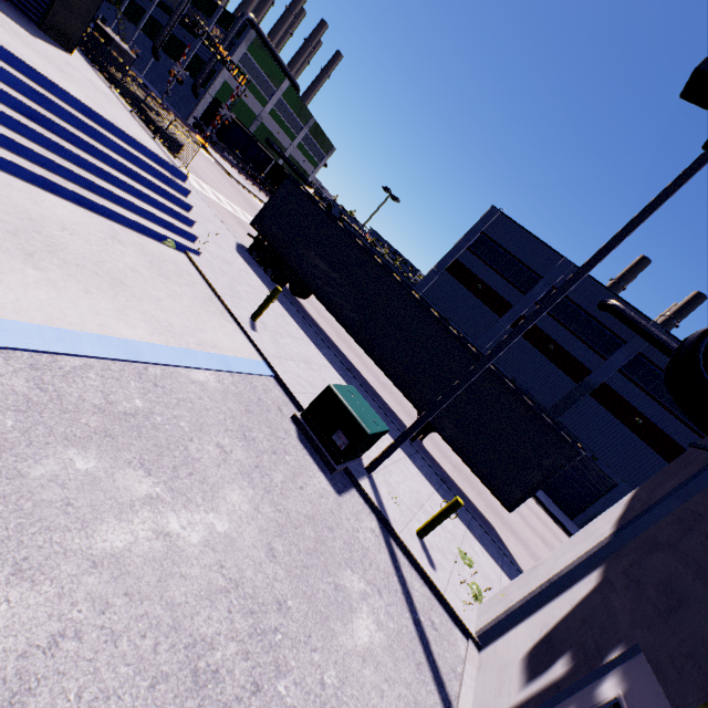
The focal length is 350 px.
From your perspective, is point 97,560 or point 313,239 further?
point 313,239

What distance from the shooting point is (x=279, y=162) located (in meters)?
63.6

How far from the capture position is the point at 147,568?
338 cm

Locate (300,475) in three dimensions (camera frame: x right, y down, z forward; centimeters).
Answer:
(-96, 216, 631)

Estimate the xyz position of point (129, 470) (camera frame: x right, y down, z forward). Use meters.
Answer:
(-2.53, 1.32, 4.00)

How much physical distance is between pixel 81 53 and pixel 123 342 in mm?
17172

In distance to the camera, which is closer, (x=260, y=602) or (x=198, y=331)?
(x=260, y=602)

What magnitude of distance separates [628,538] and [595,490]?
27.2 meters

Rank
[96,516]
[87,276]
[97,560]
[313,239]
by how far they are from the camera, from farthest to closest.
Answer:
1. [313,239]
2. [87,276]
3. [96,516]
4. [97,560]

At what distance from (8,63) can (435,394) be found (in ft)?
43.4

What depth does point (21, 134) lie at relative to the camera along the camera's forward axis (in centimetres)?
722

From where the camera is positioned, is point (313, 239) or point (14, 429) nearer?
point (14, 429)

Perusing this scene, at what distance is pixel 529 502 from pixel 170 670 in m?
23.3

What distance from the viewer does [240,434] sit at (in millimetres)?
5949

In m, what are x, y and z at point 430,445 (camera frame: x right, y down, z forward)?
(3.25, 3.86, 14.95)

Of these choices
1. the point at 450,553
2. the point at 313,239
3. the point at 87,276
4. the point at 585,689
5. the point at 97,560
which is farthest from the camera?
the point at 313,239

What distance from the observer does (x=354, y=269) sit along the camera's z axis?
13.7m

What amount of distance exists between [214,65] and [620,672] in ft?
214

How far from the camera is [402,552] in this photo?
22.4 ft

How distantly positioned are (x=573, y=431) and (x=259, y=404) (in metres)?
29.0

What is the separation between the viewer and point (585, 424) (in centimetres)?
2781

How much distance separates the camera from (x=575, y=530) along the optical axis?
25250 mm

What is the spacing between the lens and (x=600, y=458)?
2697 cm
